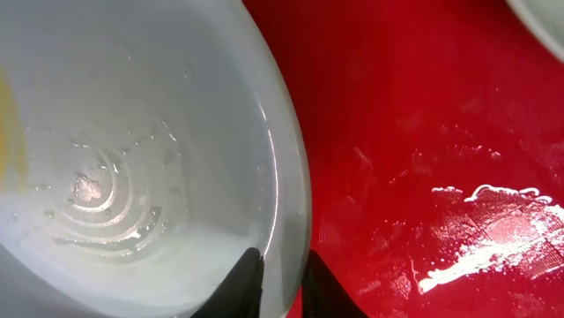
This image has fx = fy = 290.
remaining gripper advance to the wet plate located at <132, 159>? Roughly 26 mm ahead of the tips.
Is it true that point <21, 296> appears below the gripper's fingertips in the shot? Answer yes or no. Yes.
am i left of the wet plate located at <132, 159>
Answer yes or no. no
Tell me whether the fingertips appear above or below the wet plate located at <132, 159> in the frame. The fingertips appear below the wet plate located at <132, 159> in the frame.
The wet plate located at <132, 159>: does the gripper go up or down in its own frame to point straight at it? It's up.
